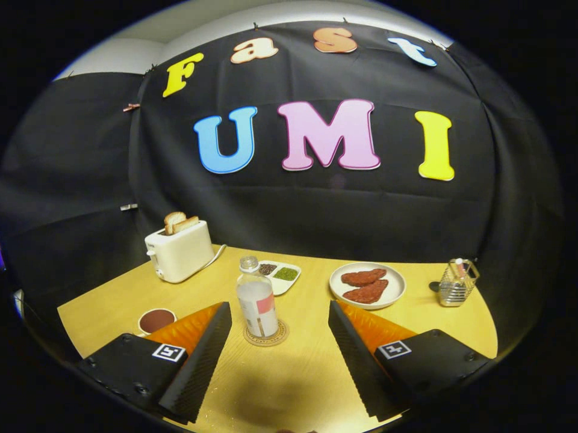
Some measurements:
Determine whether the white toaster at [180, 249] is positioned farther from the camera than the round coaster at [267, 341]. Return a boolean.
True
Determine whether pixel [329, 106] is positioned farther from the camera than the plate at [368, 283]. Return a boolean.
True
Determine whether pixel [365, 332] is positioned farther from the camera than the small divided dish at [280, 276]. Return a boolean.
False
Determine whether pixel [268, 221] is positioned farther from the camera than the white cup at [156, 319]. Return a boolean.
True
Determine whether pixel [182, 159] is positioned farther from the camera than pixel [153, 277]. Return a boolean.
True
